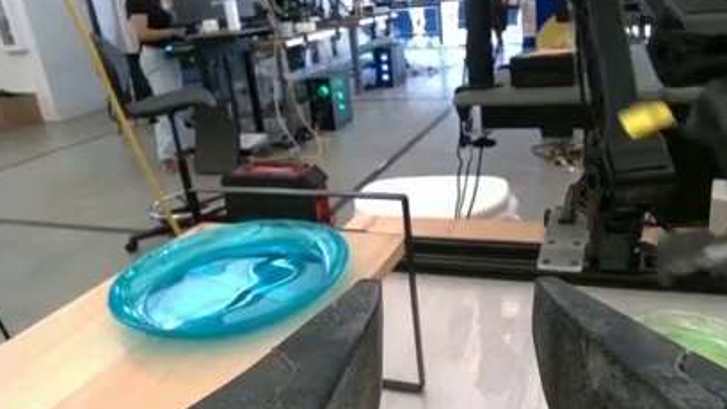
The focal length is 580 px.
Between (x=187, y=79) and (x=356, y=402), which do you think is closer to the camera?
(x=356, y=402)

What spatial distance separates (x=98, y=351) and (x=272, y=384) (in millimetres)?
315

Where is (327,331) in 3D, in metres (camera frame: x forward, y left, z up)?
(0.083, 0.005, -0.018)

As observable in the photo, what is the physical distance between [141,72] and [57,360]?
3.680 meters

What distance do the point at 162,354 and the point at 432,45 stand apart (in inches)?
190.00

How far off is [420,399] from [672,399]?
448 millimetres

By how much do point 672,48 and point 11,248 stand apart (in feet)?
10.984

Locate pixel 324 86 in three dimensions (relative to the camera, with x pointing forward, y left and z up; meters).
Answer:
(4.326, 0.281, 0.877)

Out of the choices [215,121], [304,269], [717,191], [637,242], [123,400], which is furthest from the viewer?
[215,121]

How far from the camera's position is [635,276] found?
1.984ft

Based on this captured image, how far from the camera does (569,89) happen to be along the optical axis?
90.6 centimetres

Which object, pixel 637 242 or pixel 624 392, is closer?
pixel 624 392

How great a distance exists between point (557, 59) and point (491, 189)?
533 mm

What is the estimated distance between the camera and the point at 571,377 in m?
0.083

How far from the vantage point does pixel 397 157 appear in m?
3.462

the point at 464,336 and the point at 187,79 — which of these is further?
the point at 187,79

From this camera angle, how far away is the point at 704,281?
1.889ft

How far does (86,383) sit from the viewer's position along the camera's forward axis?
315 millimetres

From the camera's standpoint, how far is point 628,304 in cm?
57.3

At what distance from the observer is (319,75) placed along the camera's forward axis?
14.090 feet

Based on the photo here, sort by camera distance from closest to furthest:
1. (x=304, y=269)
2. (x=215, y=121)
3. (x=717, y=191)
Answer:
(x=304, y=269), (x=717, y=191), (x=215, y=121)

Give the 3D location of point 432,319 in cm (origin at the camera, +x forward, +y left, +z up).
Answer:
(59.5, -7.3, -12.0)

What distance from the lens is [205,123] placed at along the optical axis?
3.415m
